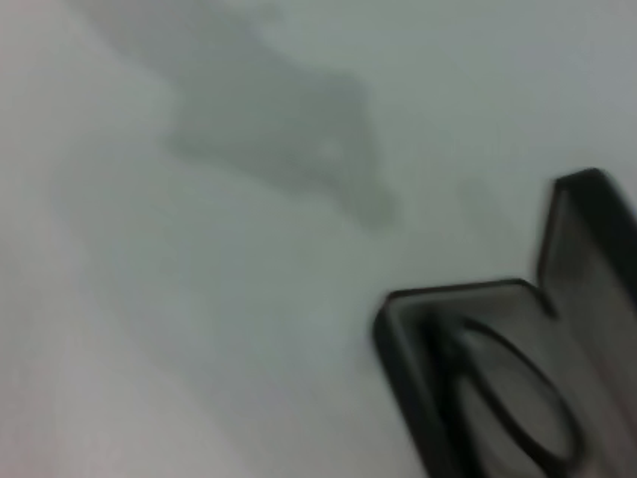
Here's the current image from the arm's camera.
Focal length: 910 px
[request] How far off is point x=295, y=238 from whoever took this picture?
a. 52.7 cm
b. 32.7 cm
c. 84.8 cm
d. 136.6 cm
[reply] b
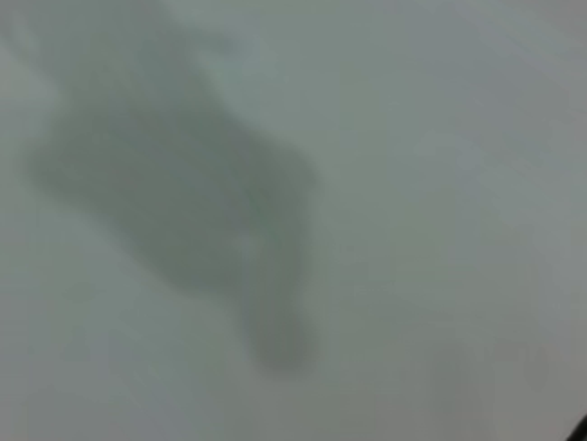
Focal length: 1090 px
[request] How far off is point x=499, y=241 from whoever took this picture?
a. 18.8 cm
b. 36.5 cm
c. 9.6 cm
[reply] b
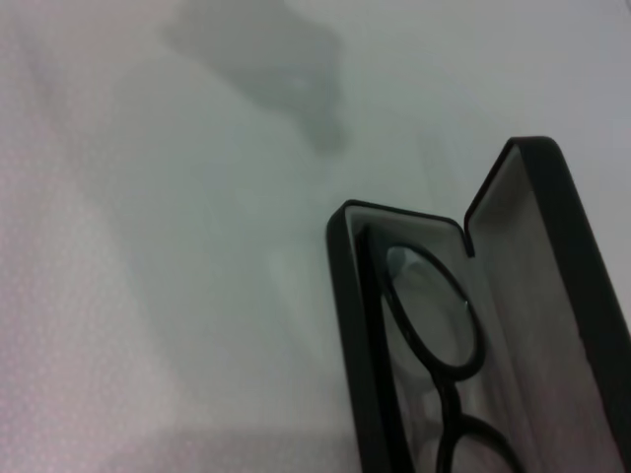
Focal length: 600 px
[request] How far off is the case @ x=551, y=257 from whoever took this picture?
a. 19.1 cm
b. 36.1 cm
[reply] a
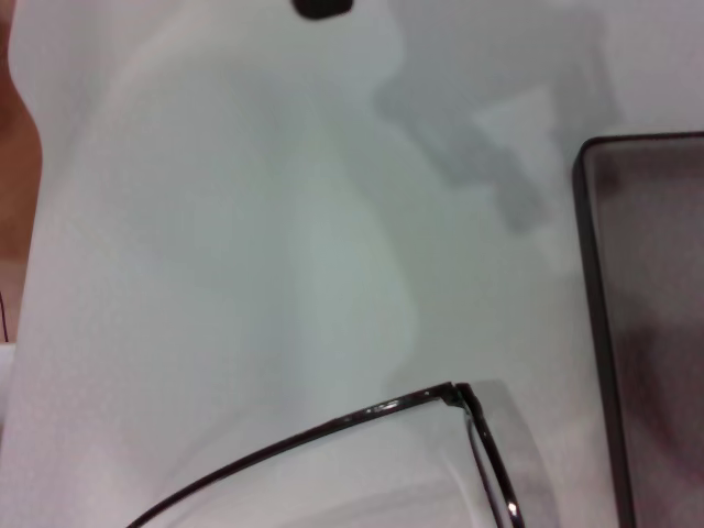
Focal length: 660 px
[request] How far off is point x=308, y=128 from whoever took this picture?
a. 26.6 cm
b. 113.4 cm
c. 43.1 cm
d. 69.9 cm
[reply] a
